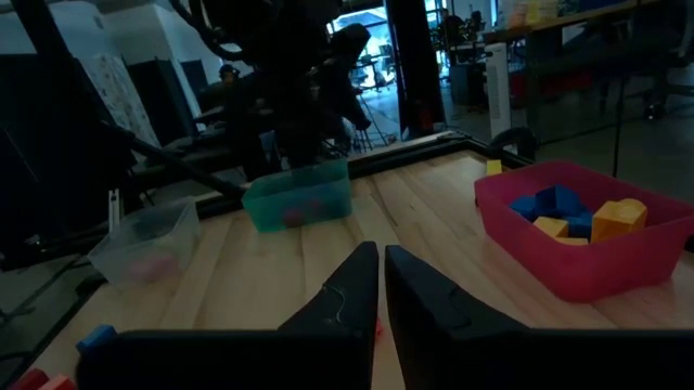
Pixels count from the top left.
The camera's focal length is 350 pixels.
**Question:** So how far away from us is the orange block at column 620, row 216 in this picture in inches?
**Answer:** 12.3

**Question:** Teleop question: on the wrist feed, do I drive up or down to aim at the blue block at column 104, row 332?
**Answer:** down

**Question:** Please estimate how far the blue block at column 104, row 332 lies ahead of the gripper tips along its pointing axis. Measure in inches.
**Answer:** 8.4

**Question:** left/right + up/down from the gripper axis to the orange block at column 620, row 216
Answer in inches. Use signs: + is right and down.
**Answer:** 9.1, 2.8

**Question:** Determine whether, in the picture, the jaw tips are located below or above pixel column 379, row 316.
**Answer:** above

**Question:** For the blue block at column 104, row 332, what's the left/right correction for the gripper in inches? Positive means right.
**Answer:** -11.1

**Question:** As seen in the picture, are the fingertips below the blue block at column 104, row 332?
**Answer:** no

